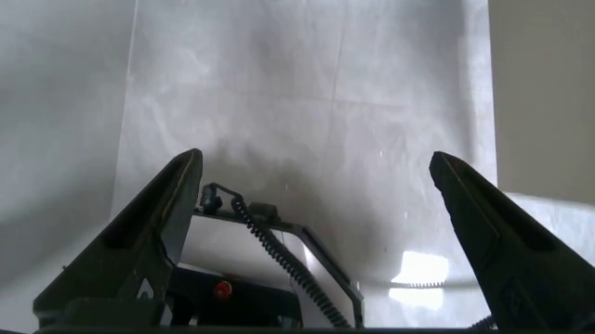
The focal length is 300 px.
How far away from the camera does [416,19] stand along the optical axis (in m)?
0.68

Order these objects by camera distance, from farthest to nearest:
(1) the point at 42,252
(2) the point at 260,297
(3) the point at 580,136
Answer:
(1) the point at 42,252 > (2) the point at 260,297 > (3) the point at 580,136

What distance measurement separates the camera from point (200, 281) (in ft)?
1.69

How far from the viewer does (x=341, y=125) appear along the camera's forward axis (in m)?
0.71

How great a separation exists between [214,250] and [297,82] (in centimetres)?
42.6

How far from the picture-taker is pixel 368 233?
0.69m

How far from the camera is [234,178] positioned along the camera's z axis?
756 mm

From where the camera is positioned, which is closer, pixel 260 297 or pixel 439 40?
pixel 260 297

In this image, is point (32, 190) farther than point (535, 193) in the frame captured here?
Yes

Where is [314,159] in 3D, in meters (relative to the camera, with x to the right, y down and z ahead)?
(0.042, -0.017, 0.718)

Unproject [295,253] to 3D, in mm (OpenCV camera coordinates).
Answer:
(-3, 140, 487)

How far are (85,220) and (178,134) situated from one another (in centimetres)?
31.2

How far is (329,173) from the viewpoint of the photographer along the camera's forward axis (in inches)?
27.97

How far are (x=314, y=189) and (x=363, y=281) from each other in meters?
0.24

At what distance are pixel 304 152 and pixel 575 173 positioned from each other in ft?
1.58

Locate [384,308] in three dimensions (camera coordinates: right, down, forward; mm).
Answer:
(199, 323, 686)

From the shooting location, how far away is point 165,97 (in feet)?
2.60

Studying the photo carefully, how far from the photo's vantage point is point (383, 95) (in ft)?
2.26

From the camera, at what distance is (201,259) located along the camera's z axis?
0.53 meters

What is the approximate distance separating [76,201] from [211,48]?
1.633 ft

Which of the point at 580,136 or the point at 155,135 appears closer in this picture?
the point at 580,136

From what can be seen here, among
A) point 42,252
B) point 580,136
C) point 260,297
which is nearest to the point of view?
point 580,136

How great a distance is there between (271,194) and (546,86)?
54.5cm
